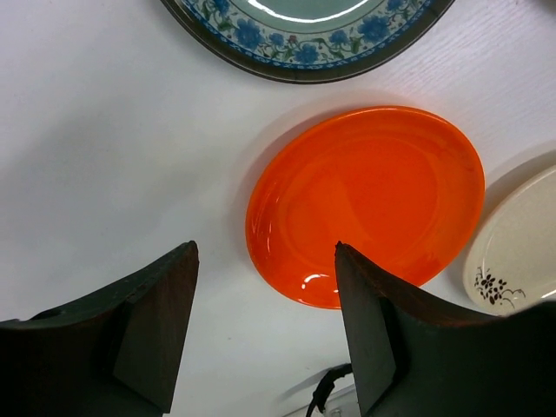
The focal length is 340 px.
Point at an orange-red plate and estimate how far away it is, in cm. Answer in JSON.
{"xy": [380, 180], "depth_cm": 21.1}
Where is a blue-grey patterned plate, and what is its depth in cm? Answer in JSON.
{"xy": [294, 41], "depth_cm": 16.0}
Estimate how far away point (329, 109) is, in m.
0.19
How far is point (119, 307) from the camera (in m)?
0.08
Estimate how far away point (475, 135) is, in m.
0.20
